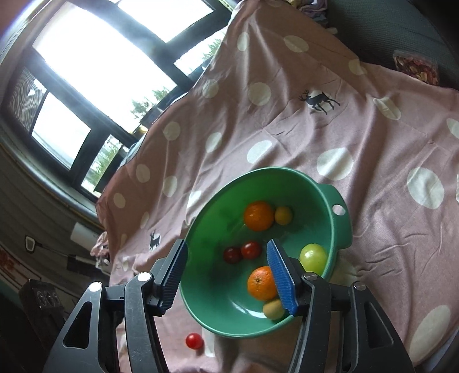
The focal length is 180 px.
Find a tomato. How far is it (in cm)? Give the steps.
Pixel: (251, 250)
Endpoints: (244, 244), (257, 257)
Apparent size = √((257 − 244)² + (257 − 244)²) = 18 px
Physical size ≈ 2.6 cm
Distance = focal length × physical size / apparent size = 180 × 2.6 / 18 = 26.0 cm
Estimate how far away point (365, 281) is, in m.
0.131
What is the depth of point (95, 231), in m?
1.081
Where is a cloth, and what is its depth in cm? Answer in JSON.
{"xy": [369, 145], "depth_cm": 20.0}
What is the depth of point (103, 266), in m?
0.716
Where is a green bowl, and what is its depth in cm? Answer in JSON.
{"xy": [215, 297], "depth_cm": 22.0}
